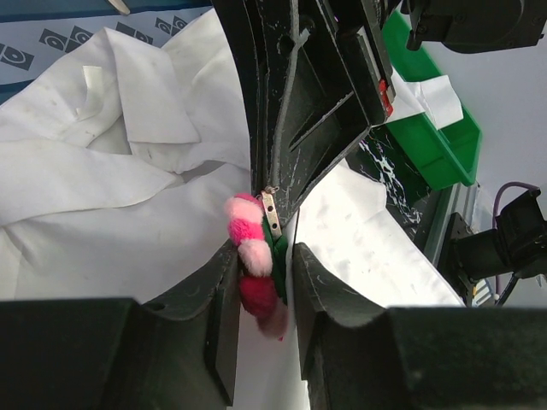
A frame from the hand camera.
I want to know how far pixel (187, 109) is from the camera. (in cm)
about 29 cm

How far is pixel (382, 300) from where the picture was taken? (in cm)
about 34 cm

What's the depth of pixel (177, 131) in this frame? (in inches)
about 11 in

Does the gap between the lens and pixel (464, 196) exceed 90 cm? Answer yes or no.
no

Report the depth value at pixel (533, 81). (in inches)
about 24 in

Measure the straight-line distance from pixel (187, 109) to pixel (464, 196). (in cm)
about 56 cm

